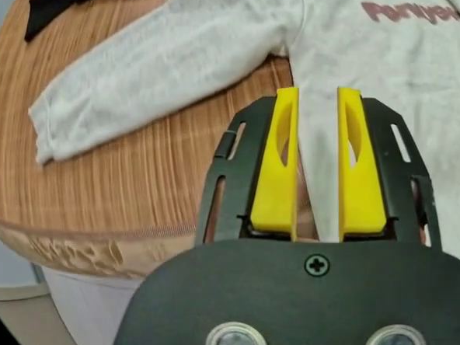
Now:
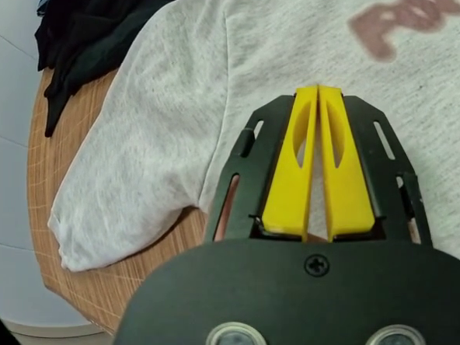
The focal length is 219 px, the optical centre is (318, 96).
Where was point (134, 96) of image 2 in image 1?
[196, 9]
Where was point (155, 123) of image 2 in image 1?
[220, 27]
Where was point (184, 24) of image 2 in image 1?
out of view
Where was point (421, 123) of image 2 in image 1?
[368, 54]
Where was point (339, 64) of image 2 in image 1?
[335, 25]
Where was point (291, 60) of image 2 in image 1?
[312, 17]
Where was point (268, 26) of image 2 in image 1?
out of view
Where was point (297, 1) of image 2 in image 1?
out of view
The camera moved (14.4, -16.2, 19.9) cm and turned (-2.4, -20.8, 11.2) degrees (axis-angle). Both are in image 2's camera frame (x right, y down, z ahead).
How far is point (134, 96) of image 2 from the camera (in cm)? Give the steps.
Match in image 1: (196, 9)
Lens distortion: too large to triangulate
Estimated depth ≈ 26.0 cm
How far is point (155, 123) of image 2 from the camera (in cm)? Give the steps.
Match in image 1: (220, 27)
Lens distortion: too large to triangulate
Estimated depth ≈ 23.5 cm
